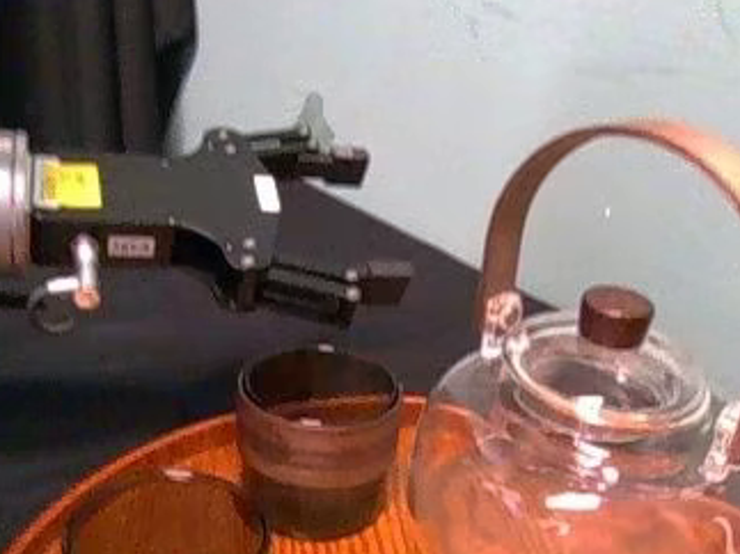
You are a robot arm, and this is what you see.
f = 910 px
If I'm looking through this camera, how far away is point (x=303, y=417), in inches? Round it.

I'd say 17 in.

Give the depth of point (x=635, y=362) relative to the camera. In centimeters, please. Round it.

Depth: 34 cm.

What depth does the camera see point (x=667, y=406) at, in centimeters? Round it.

The camera is 33 cm from point (x=667, y=406).

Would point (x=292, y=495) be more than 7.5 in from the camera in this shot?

yes

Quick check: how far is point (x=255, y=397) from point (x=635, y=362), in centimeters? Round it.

About 16 cm, straight-line.

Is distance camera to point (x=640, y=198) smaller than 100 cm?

yes

